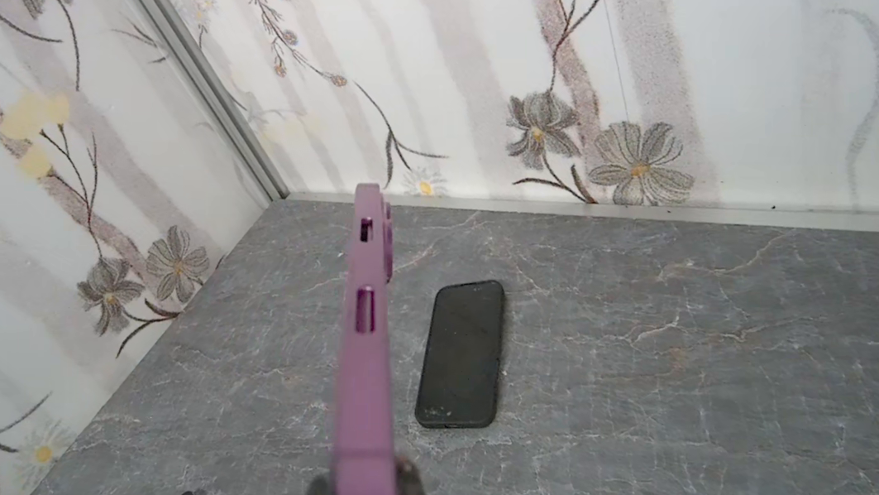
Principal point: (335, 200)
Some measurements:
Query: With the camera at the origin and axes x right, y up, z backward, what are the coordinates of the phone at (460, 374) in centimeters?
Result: (9.1, -15.9, -52.2)
